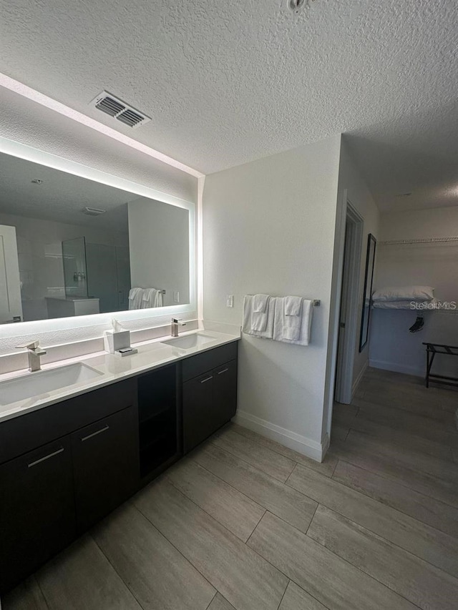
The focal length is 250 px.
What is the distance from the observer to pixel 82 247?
5.70ft

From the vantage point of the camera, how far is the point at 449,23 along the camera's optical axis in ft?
3.08

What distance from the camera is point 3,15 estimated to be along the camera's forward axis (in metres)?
0.94

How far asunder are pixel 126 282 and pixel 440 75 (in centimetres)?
224

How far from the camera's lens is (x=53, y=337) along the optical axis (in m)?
1.62

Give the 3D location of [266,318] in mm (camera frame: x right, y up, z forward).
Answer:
(321, -116, 2102)

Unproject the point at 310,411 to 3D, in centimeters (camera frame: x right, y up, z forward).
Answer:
(66, -86, 198)

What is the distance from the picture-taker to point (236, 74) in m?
1.21

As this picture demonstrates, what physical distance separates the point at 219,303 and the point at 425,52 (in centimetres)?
204

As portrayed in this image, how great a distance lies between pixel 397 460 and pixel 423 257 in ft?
9.57

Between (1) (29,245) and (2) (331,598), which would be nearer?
(2) (331,598)

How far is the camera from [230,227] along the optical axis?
7.61 ft

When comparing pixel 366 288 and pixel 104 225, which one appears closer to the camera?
pixel 104 225

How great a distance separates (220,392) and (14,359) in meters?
1.46

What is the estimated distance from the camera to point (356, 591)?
1.15 m

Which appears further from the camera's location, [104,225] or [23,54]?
[104,225]

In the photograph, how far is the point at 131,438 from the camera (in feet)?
4.89

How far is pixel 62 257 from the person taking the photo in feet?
5.33

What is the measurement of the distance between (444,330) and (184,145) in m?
4.08

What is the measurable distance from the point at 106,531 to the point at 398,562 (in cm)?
158

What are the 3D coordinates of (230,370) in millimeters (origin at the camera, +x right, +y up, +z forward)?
(10, -601, 2270)

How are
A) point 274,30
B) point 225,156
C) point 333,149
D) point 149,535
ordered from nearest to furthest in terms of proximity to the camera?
point 274,30
point 149,535
point 333,149
point 225,156

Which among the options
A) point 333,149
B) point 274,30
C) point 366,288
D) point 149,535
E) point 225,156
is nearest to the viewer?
point 274,30
